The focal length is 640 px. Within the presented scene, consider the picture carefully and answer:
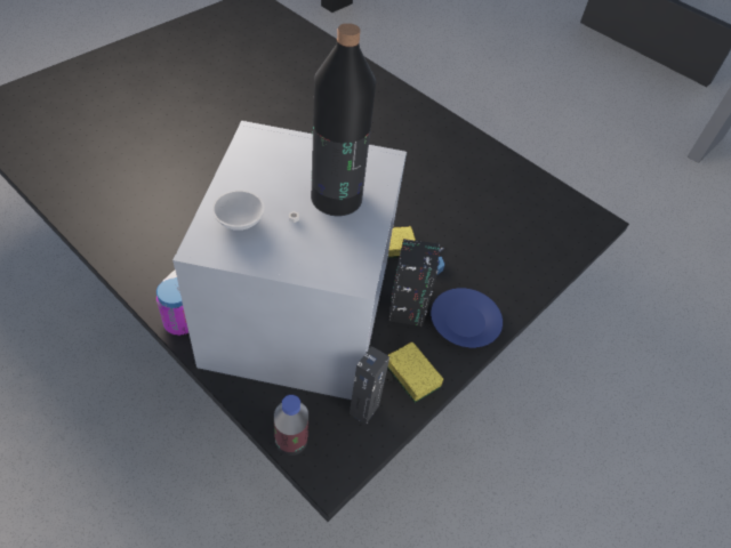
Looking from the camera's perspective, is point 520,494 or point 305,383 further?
point 520,494

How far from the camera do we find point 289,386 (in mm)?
1217

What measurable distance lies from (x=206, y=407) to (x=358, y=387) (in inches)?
36.12

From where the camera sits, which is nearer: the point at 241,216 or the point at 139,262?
the point at 241,216

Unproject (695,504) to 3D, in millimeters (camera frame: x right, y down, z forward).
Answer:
(931, 651, 1826)

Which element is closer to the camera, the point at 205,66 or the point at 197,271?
the point at 197,271

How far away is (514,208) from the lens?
157.8 cm

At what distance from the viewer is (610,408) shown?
2.00m

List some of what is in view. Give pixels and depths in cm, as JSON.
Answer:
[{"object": "bottle", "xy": [342, 126], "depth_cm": 92.3}, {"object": "sponge", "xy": [414, 372], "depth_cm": 122.6}, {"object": "jar", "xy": [171, 307], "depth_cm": 119.6}, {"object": "plate", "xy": [466, 317], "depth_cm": 135.2}]

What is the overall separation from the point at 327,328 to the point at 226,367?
10.54 inches

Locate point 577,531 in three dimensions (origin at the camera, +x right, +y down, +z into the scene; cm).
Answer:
(57.3, 69.8, 174.8)

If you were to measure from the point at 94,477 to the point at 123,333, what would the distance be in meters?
0.46

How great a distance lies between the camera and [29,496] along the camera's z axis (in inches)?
66.08

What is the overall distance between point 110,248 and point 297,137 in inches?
20.16

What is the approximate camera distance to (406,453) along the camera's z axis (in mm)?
1844

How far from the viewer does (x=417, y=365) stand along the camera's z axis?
1236mm

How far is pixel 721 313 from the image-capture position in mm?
2275

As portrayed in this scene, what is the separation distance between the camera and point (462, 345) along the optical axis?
129.2 centimetres
